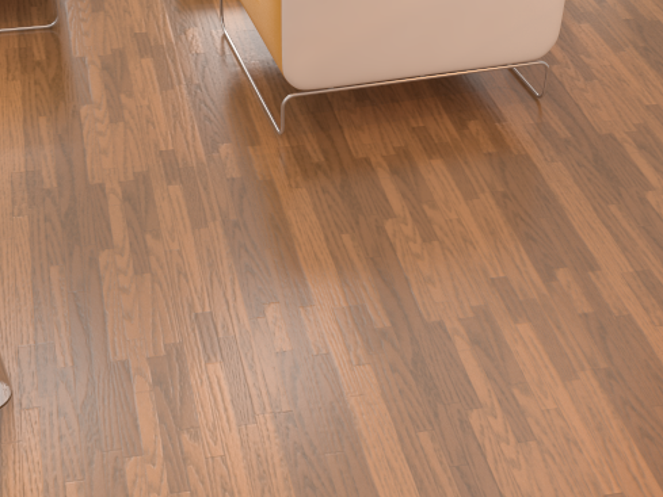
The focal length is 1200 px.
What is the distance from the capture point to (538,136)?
3842mm

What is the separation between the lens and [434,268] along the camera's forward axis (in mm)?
3265

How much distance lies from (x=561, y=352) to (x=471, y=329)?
24 centimetres

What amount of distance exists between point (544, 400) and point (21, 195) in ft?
5.35

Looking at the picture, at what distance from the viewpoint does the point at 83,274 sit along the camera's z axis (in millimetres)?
3209

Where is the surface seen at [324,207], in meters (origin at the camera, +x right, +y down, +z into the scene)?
(-0.02, -0.12, 3.49)

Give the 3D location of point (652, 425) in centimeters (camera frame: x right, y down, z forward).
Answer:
(75, 42, 279)

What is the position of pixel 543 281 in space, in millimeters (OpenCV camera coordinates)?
(569, 88, 3232)

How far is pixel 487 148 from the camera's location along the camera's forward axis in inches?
149

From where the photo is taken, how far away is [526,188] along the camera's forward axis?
3595 millimetres

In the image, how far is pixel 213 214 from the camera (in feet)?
11.3

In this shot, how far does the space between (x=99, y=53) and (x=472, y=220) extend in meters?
1.54

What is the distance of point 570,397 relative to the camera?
9.40 feet

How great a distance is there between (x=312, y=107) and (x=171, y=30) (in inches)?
28.8

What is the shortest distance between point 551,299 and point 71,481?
4.37 feet

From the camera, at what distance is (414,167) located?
3676 mm

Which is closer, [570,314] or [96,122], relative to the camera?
[570,314]

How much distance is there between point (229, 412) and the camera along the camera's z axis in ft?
9.17

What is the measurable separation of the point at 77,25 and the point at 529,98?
1.63 metres

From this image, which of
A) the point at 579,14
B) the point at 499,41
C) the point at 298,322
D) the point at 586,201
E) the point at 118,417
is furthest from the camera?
the point at 579,14

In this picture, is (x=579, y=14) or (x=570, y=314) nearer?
(x=570, y=314)

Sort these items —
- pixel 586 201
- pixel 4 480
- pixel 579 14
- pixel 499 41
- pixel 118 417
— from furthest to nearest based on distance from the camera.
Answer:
pixel 579 14 > pixel 499 41 > pixel 586 201 > pixel 118 417 > pixel 4 480

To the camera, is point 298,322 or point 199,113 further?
point 199,113
